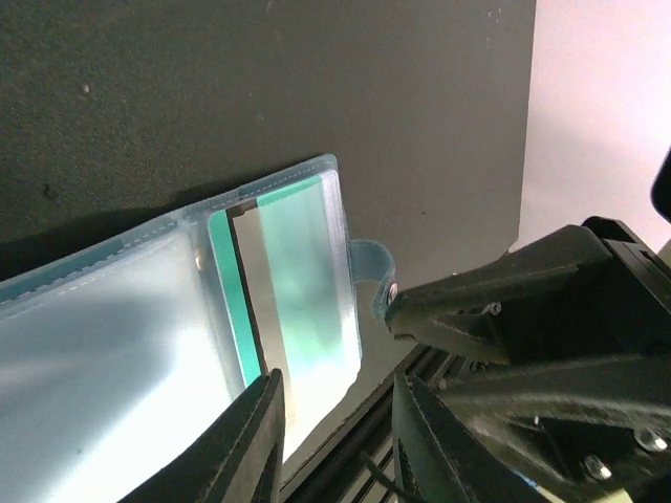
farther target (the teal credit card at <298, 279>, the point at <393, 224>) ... the point at <393, 224>
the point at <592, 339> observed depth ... 0.15 metres
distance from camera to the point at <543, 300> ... 0.15 metres
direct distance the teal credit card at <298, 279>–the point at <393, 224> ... 0.10 metres
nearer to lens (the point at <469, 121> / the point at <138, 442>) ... the point at <138, 442>
